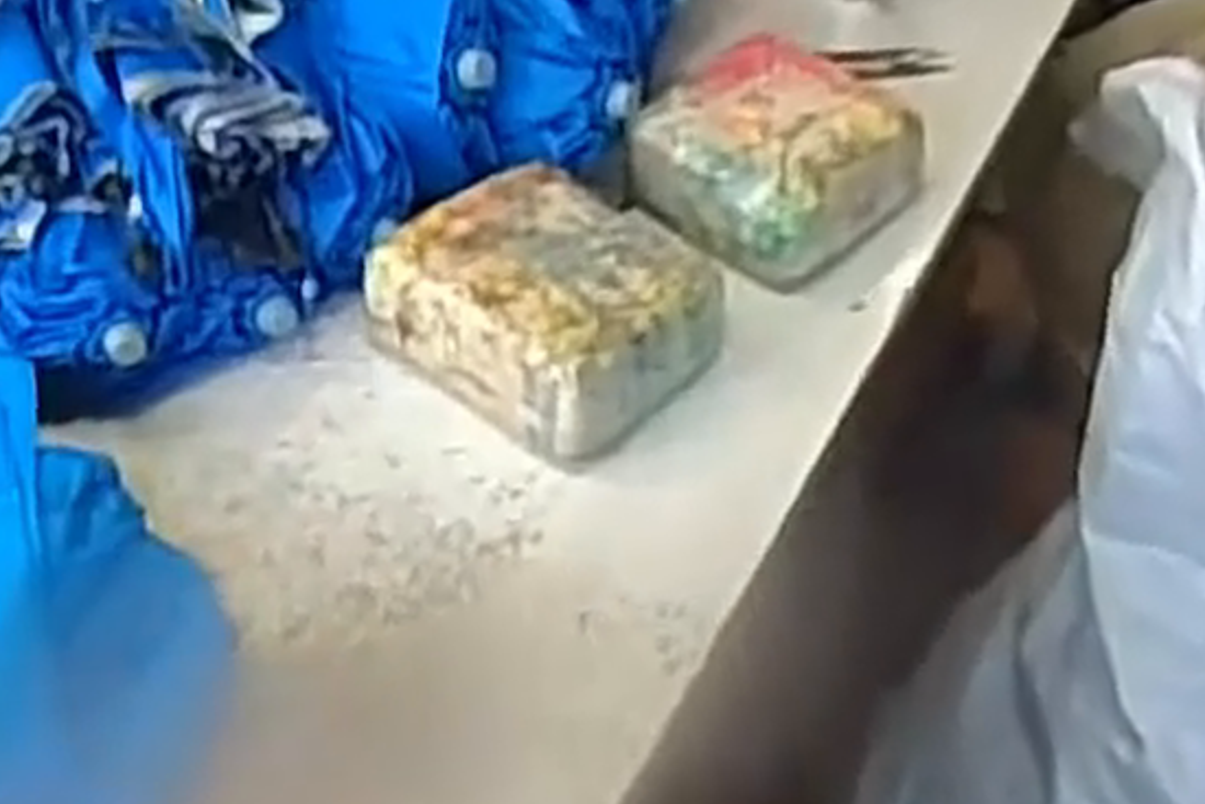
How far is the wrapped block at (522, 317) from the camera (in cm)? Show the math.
Edge pixels: (417, 215), (680, 395)
Real span ≈ 16.2 cm
Span in the image = √((680 - 417)² + (395 - 215)²) = 319 px
Focal length ≈ 1750 px
Distance from the camera = focal length · real span / span in the image = 1750 · 16.2 / 319 = 88.9 cm
